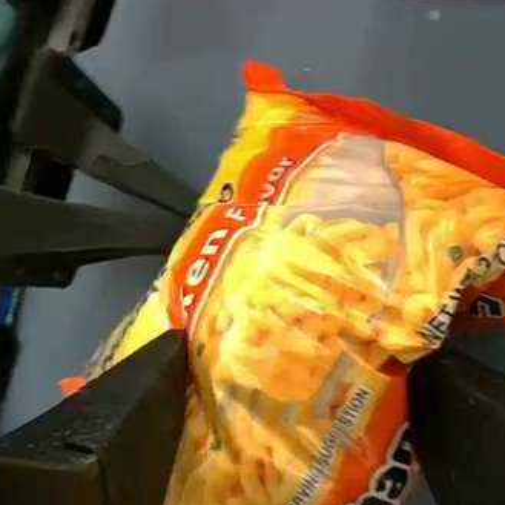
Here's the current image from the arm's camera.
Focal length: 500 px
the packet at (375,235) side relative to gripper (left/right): right
